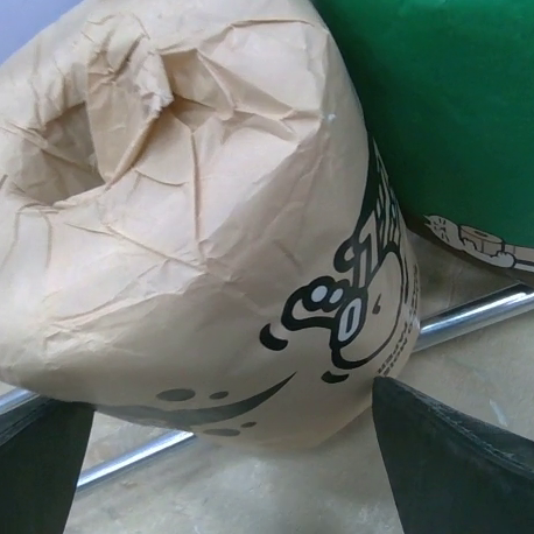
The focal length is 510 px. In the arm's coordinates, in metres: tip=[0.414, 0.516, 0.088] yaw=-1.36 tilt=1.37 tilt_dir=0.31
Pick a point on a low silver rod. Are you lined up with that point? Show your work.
Low silver rod: at (483, 314)
Where the gripper would land if it went straight down: (231, 385)
Error right in the picture ≈ 0.072 m
Error up in the picture ≈ 0.026 m
Picture right, in the arm's axes = (cos(yaw), sin(yaw)) = (cos(-1.36), sin(-1.36)) = (0.209, -0.978)
Picture up, in the arm's axes = (-sin(yaw), cos(yaw)) = (0.978, 0.209)
Move = error right * picture right + error up * picture up = 0.072 * (0.209, -0.978) + 0.026 * (0.978, 0.209) = (0.040, -0.065) m
Target = tip + move = (0.414, 0.516) + (0.040, -0.065) = (0.454, 0.451) m
Distance to move = sqrt(0.040^2 + (-0.065)^2) = 0.076 m
Lined up (within 0.02 m)? 0.076 >= 0.02, so no
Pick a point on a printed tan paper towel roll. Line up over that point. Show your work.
Printed tan paper towel roll: at (180, 231)
Where the gripper would land if it went straight down: (231, 385)
Error right in the picture ≈ 0.027 m (measured in the arm's xy plane; from this camera angle, the point appears left of the landing spot)
Error up in the picture ≈ -0.004 m
Picture right, in the arm's axes = (cos(yaw), sin(yaw)) = (cos(-1.36), sin(-1.36)) = (0.209, -0.978)
Picture up, in the arm's axes = (-sin(yaw), cos(yaw)) = (0.978, 0.209)
Move = error right * picture right + error up * picture up = 0.027 * (0.209, -0.978) + (-0.004) * (0.978, 0.209) = (0.002, -0.027) m
Target = tip + move = (0.414, 0.516) + (0.002, -0.027) = (0.416, 0.489) m
Distance to move = sqrt(0.002^2 + (-0.027)^2) = 0.027 m
Lined up already (within 0.02 m)? 0.027 >= 0.02, so no
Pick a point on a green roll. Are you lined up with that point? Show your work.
Green roll: at (529, 102)
Where the gripper would land if it went straight down: (231, 385)
Error right in the picture ≈ 0.086 m
Error up in the picture ≈ 0.019 m
Picture right, in the arm's axes = (cos(yaw), sin(yaw)) = (cos(-1.36), sin(-1.36)) = (0.209, -0.978)
Picture up, in the arm's axes = (-sin(yaw), cos(yaw)) = (0.978, 0.209)
Move = error right * picture right + error up * picture up = 0.086 * (0.209, -0.978) + 0.019 * (0.978, 0.209) = (0.037, -0.080) m
Target = tip + move = (0.414, 0.516) + (0.037, -0.080) = (0.451, 0.436) m
Distance to move = sqrt(0.037^2 + (-0.080)^2) = 0.088 m
Lined up (within 0.02 m)? 0.088 >= 0.02, so no
